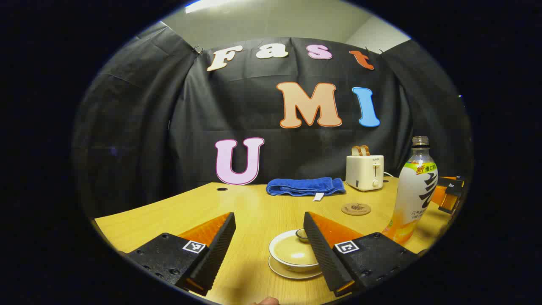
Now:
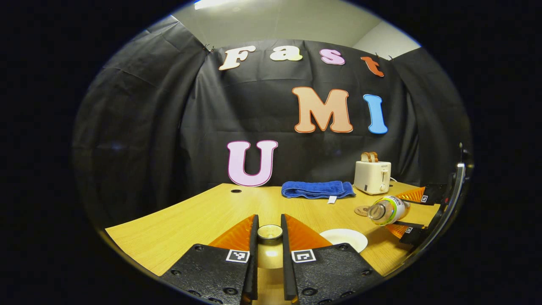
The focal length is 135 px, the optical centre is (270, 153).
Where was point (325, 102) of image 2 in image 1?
[311, 96]
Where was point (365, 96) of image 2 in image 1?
[354, 89]
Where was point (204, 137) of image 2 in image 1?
[192, 136]
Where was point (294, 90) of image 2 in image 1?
[278, 85]
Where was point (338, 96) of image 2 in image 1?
[325, 90]
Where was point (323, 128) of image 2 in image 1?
[310, 123]
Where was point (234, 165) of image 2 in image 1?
[221, 164]
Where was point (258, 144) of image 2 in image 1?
[245, 141]
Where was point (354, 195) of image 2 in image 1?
[343, 191]
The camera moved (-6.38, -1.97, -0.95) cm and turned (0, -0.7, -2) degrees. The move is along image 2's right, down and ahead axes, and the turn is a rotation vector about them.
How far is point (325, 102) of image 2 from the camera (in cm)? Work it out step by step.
Match in image 1: (311, 96)
Lens distortion: too large to triangulate
Depth by eye ≈ 69.6 cm
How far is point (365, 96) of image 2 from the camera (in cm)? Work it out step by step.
Match in image 1: (354, 89)
Lens distortion: too large to triangulate
Depth by eye ≈ 65.5 cm
